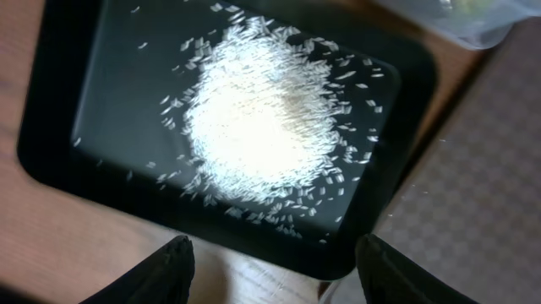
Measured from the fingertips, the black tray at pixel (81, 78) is 22.4 cm away.
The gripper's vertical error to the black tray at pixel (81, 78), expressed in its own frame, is 2.8 cm up.
